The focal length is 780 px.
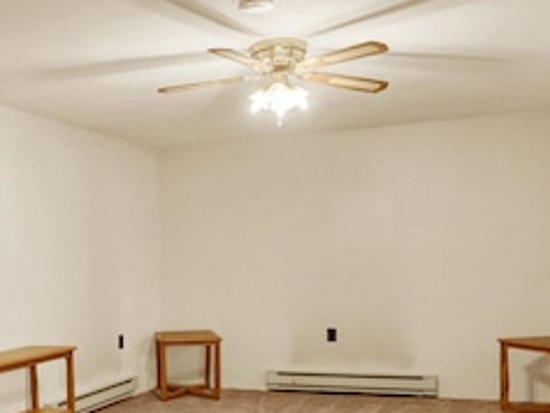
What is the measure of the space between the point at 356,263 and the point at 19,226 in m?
3.19

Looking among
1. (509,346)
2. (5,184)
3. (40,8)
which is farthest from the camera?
(509,346)

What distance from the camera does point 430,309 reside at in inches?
283

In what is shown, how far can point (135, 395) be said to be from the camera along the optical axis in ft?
23.0

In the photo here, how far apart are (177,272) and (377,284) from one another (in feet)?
6.34

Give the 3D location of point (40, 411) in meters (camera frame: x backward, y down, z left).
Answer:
(-5.21, 1.44, 1.63)

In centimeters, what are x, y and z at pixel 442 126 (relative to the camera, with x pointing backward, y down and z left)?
(-727, -67, -138)

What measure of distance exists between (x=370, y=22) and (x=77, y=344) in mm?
3621

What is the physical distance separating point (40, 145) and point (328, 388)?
3.40 metres

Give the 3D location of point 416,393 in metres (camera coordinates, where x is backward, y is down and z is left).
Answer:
(-7.06, 1.63, -1.18)

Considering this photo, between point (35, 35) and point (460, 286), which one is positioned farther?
point (460, 286)

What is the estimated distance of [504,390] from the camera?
6.65 meters

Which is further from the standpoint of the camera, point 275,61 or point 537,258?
point 537,258

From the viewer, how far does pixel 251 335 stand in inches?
298

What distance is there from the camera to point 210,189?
7.75 meters

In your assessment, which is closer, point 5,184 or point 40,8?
point 40,8

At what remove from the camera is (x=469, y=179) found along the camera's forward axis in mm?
7189

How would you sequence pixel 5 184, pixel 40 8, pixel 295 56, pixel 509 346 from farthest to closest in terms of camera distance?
pixel 509 346 > pixel 5 184 > pixel 295 56 > pixel 40 8

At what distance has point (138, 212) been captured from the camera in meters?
7.41

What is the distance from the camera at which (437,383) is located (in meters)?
7.07

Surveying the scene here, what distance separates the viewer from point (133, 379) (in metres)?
6.94

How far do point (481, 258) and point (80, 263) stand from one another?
3.41 meters

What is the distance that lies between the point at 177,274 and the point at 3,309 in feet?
8.90
